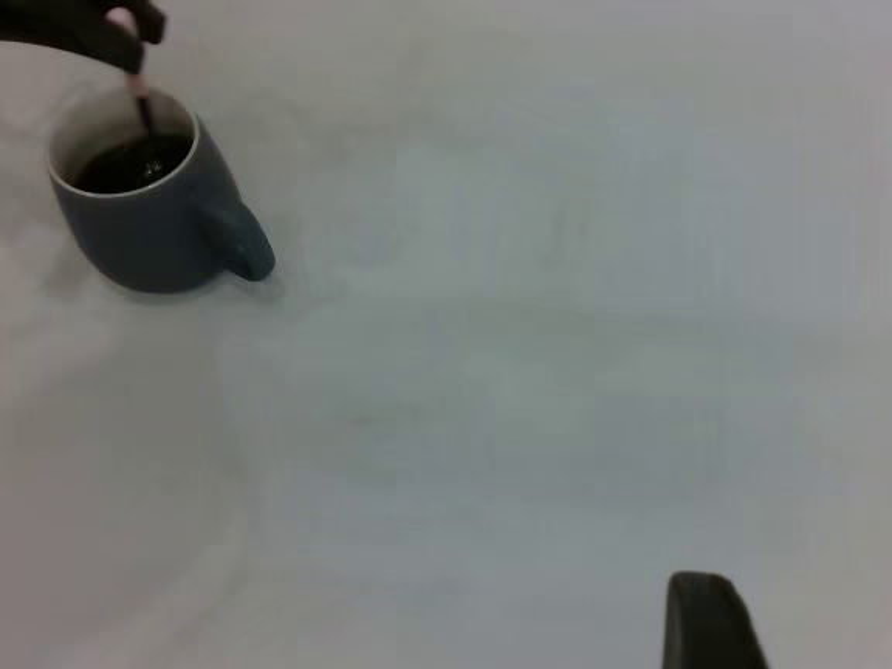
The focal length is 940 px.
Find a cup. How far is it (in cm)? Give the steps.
Pixel: (160, 239)
Opposite edges: (78, 241), (224, 162)
Apparent size = sqrt((224 - 78)^2 + (241 - 162)^2) = 166 px
Actual size ≈ 9.5 cm
Distance = focal length * actual size / apparent size = 940 * 9.5 / 166 = 53.8 cm
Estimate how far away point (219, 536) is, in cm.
50.7
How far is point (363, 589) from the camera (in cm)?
49.5
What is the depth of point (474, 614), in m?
0.489
